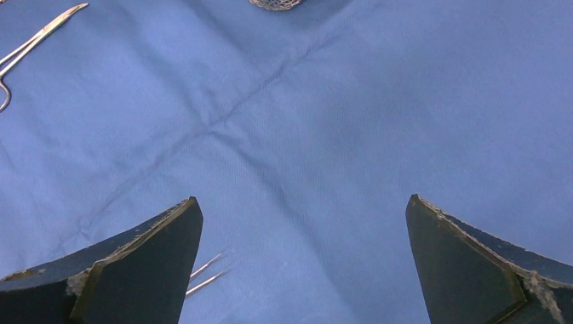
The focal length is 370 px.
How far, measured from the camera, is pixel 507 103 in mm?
264

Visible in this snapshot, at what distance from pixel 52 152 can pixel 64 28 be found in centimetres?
10.8

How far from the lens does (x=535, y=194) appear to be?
0.252 meters

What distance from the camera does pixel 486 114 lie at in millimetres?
265

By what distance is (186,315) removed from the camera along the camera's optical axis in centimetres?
27.1

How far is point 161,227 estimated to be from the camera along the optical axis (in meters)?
0.111

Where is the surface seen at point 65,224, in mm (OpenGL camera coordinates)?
(-171, -49, -294)

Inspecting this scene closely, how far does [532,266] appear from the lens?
2.97 inches

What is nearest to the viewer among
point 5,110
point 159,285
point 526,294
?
point 526,294

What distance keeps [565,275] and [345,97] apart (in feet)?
0.737

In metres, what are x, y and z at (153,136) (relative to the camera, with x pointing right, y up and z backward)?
(-0.104, 0.020, -0.296)

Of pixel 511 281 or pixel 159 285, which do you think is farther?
pixel 159 285

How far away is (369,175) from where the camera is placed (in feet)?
0.885

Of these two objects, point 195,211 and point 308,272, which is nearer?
point 195,211

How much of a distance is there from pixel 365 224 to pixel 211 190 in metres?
0.118

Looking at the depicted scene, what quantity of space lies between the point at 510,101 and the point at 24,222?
15.23 inches

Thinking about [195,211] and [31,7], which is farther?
[31,7]

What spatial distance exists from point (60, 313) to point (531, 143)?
0.964 ft

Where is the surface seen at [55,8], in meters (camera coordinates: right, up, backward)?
(-0.198, 0.132, -0.328)

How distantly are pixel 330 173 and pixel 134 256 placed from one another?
0.637 ft

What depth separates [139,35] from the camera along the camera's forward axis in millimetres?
312

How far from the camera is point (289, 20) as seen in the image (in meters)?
0.297

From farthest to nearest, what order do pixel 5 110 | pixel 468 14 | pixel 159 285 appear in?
1. pixel 5 110
2. pixel 468 14
3. pixel 159 285
